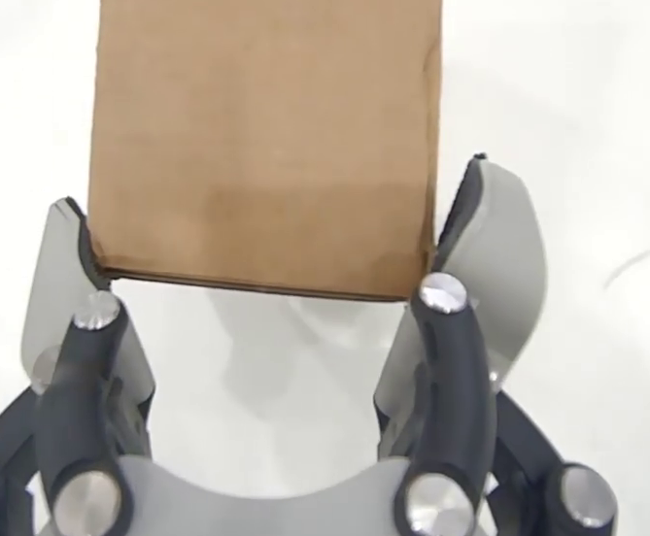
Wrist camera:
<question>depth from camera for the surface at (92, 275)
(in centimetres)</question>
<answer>10.0cm</answer>
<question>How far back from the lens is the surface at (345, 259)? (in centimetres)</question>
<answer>10.0cm</answer>
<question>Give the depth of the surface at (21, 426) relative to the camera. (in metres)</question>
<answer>0.082m</answer>
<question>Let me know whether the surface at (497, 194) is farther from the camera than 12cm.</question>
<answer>no</answer>
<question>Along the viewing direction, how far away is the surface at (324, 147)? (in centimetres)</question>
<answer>9.7cm</answer>
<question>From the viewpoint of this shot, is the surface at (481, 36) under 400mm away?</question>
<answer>yes</answer>
